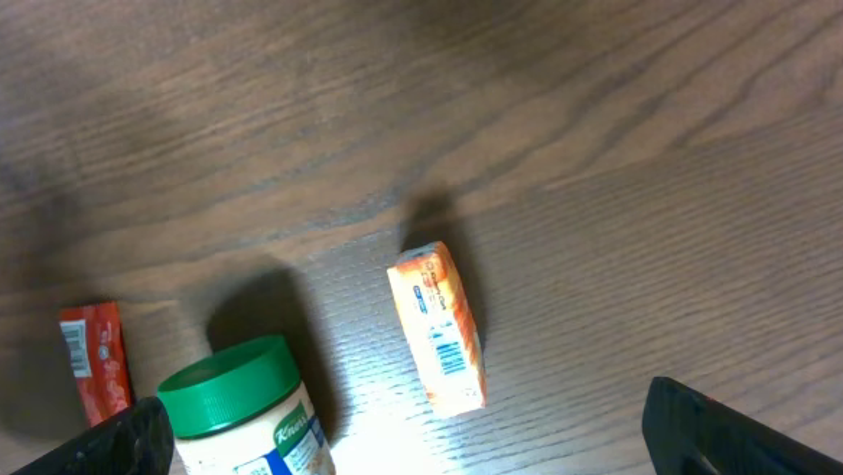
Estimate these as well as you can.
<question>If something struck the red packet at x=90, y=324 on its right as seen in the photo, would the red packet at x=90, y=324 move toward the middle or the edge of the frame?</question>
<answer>the edge</answer>
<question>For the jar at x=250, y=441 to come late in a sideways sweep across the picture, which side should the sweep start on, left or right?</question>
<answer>right</answer>
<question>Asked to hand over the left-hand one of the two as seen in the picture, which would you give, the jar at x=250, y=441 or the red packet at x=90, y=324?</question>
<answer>the red packet</answer>
